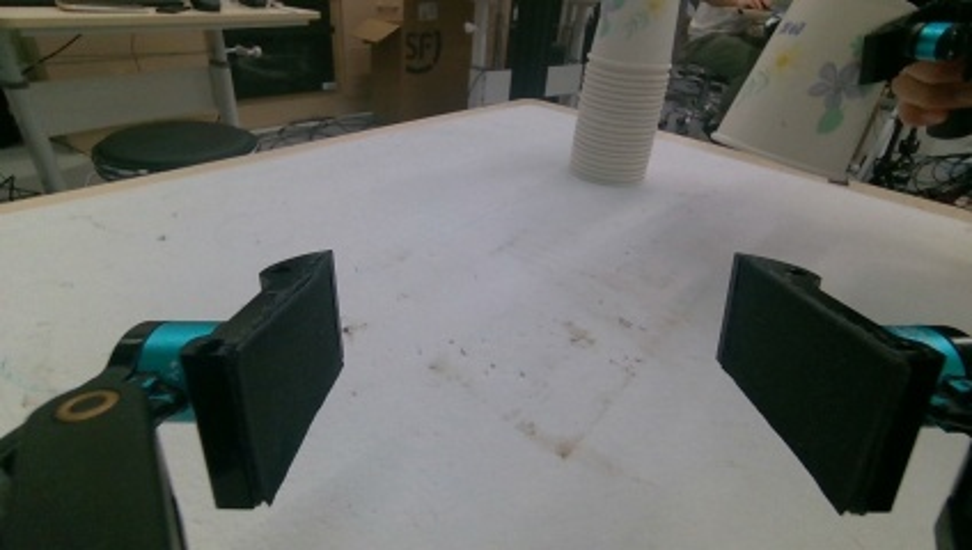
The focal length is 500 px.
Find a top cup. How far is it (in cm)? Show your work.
Pixel: (636, 26)
Edge pixels: (597, 34), (672, 34)
Span in pixels = 672 − 597 = 75 px
Actual span ≈ 6.0 cm
Depth = focal length × actual span ÷ span in pixels = 500 × 6.0 ÷ 75 = 40.0 cm
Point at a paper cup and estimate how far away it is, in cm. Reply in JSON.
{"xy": [798, 118], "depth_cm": 24.6}
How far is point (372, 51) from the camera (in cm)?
267.7
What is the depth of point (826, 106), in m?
0.24
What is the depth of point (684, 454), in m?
0.20
